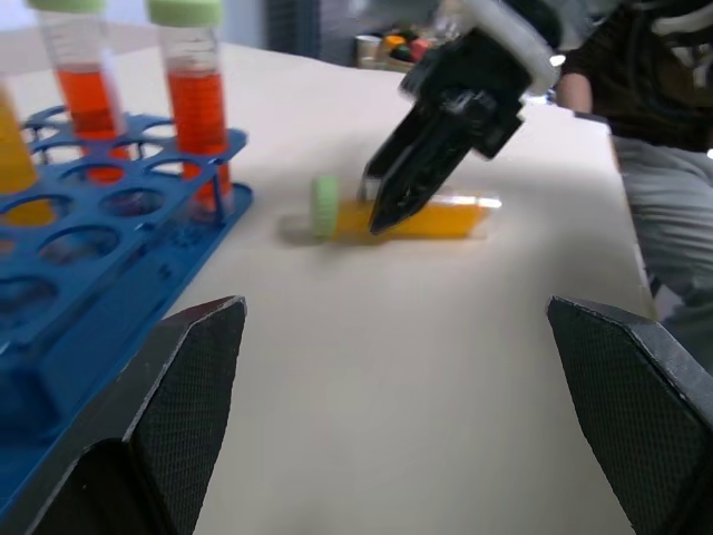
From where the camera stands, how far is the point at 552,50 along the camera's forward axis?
0.737ft

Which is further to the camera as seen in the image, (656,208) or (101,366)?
(656,208)

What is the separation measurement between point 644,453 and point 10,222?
0.23m

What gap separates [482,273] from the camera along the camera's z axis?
249 mm

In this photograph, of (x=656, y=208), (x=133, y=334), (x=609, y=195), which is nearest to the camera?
(x=133, y=334)

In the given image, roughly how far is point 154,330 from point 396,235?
20.9 cm

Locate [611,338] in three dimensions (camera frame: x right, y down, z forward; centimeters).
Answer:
(4.5, 1.2, 7.7)

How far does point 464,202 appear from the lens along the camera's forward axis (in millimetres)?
268

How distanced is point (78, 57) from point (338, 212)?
15.8cm

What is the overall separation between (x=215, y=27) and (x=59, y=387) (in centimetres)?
16.7

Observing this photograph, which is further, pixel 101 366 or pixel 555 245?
pixel 555 245

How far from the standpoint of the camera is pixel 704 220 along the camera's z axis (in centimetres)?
84.4

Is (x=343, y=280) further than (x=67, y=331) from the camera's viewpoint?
Yes

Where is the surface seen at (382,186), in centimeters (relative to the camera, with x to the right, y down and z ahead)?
(1.4, -4.6, 24.1)

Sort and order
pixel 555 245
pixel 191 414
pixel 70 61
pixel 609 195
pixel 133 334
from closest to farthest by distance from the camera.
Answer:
pixel 191 414 → pixel 133 334 → pixel 70 61 → pixel 555 245 → pixel 609 195

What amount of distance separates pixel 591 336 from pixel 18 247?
0.625 feet

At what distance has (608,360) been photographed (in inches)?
3.02

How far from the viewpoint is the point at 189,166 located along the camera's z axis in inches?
9.34

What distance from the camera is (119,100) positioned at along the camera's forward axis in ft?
0.82

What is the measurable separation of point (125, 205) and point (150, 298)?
4.7 centimetres

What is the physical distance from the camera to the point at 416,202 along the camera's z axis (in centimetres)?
24.3

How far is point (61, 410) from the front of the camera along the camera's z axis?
145 mm

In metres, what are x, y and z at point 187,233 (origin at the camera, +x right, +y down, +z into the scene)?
(-0.096, -0.020, 0.246)
